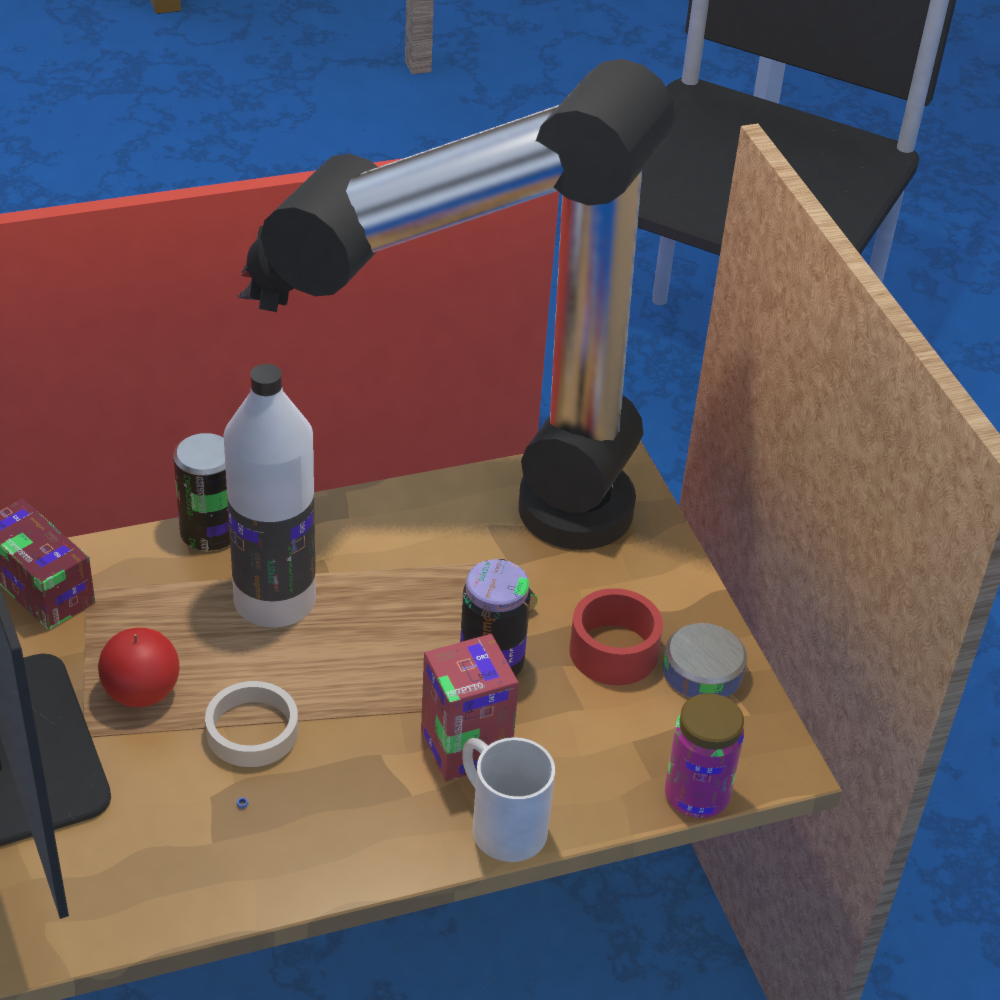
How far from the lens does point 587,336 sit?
6.369 feet

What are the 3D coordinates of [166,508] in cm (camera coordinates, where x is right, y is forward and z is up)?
(-45.1, 255.7, -1.1)

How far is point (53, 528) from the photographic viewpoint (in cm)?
199.2

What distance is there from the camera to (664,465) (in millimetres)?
3152

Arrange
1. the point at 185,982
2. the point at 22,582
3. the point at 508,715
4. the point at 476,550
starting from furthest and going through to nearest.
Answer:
1. the point at 185,982
2. the point at 476,550
3. the point at 22,582
4. the point at 508,715

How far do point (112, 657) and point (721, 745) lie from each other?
603 mm

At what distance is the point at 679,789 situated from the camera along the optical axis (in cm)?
182.9

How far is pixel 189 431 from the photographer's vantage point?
2.478 meters

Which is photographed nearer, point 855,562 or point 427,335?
point 855,562

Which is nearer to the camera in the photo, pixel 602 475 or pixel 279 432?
pixel 279 432

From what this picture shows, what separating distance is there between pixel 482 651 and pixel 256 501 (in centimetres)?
27.2

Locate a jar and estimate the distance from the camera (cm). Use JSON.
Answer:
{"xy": [704, 755], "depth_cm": 178.0}

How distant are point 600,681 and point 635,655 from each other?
2.08 inches

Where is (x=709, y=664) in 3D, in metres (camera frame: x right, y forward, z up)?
(0.216, 1.951, -0.170)

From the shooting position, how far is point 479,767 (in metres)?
1.759

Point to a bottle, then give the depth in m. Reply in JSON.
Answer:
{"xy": [271, 504], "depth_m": 1.880}

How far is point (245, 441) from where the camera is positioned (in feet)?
6.041

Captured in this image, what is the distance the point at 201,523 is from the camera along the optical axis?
2.046 metres

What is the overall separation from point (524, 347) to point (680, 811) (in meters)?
0.897
